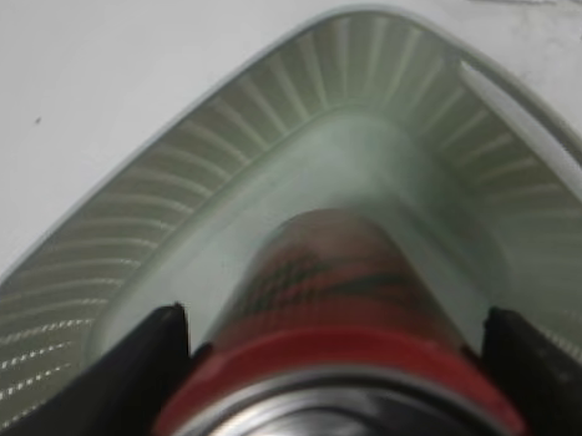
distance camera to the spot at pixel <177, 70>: 26.1 cm
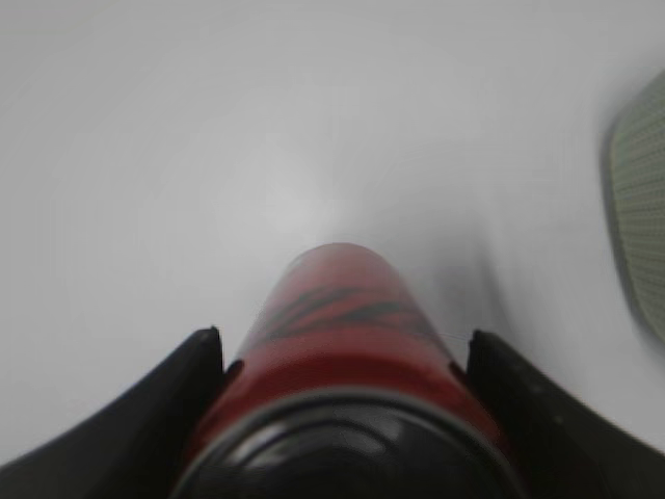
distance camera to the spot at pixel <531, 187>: 25.4 cm
